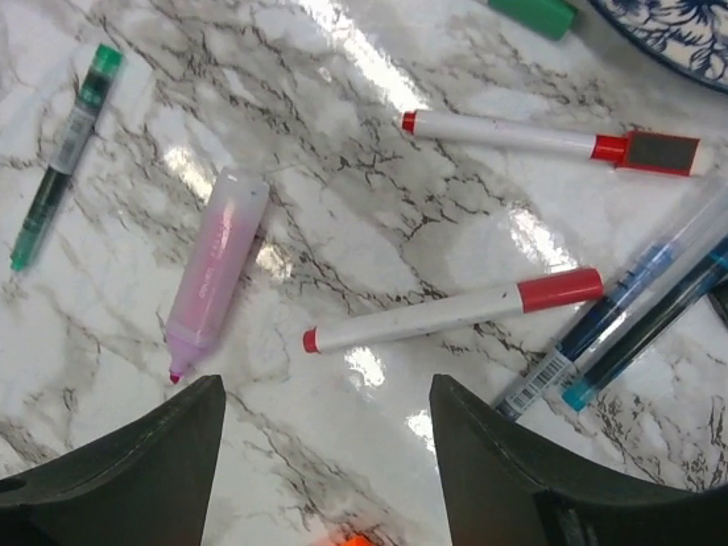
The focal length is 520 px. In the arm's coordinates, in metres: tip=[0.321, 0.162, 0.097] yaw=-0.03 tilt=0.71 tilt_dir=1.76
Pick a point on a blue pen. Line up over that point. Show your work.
Blue pen: pixel (722, 267)
Spot straight below the gripper: (363, 335)
Offset right in the picture ≈ 0.133 m
Offset up in the picture ≈ 0.030 m
Picture right, in the arm's axes = (cos(yaw), sin(yaw)) = (cos(-0.03), sin(-0.03)) = (1.000, -0.030)
Picture up, in the arm's axes = (-sin(yaw), cos(yaw)) = (0.030, 1.000)
Move = offset right * picture right + offset up * picture up = 0.133 * (1.000, -0.030) + 0.030 * (0.030, 1.000) = (0.134, 0.026) m
Goal = tip + move = (0.321, 0.162) + (0.134, 0.026) = (0.455, 0.188) m
Length of the move = sqrt(0.134^2 + 0.026^2) = 0.136 m
Lined up before the move (within 0.02 m)? 0.136 >= 0.02, so no
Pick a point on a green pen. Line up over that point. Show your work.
Green pen: pixel (107, 60)
Spot straight below the gripper: (363, 335)
Offset right in the picture ≈ -0.114 m
Offset up in the picture ≈ 0.119 m
Picture right, in the arm's axes = (cos(yaw), sin(yaw)) = (cos(-0.03), sin(-0.03)) = (1.000, -0.030)
Picture up, in the arm's axes = (-sin(yaw), cos(yaw)) = (0.030, 1.000)
Move = offset right * picture right + offset up * picture up = -0.114 * (1.000, -0.030) + 0.119 * (0.030, 1.000) = (-0.110, 0.122) m
Goal = tip + move = (0.321, 0.162) + (-0.110, 0.122) = (0.211, 0.284) m
Length of the move = sqrt((-0.110)^2 + 0.122^2) = 0.164 m
Lined up before the move (within 0.02 m)? 0.164 >= 0.02, so no
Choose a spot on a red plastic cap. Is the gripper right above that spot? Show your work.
Red plastic cap: pixel (582, 284)
Spot straight below the gripper: (363, 335)
Offset right in the picture ≈ 0.085 m
Offset up in the picture ≈ 0.024 m
Picture right, in the arm's axes = (cos(yaw), sin(yaw)) = (cos(-0.03), sin(-0.03)) = (1.000, -0.030)
Picture up, in the arm's axes = (-sin(yaw), cos(yaw)) = (0.030, 1.000)
Move = offset right * picture right + offset up * picture up = 0.085 * (1.000, -0.030) + 0.024 * (0.030, 1.000) = (0.086, 0.021) m
Goal = tip + move = (0.321, 0.162) + (0.086, 0.021) = (0.407, 0.183) m
Length of the move = sqrt(0.086^2 + 0.021^2) = 0.089 m
Lined up (within 0.02 m)? 0.089 >= 0.02, so no
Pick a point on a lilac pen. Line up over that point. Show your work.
Lilac pen: pixel (239, 198)
Spot straight below the gripper: (363, 335)
Offset right in the picture ≈ -0.051 m
Offset up in the picture ≈ 0.058 m
Picture right, in the arm's axes = (cos(yaw), sin(yaw)) = (cos(-0.03), sin(-0.03)) = (1.000, -0.030)
Picture up, in the arm's axes = (-sin(yaw), cos(yaw)) = (0.030, 1.000)
Move = offset right * picture right + offset up * picture up = -0.051 * (1.000, -0.030) + 0.058 * (0.030, 1.000) = (-0.049, 0.060) m
Goal = tip + move = (0.321, 0.162) + (-0.049, 0.060) = (0.272, 0.222) m
Length of the move = sqrt((-0.049)^2 + 0.060^2) = 0.077 m
Lined up before the move (within 0.02 m)? 0.077 >= 0.02, so no
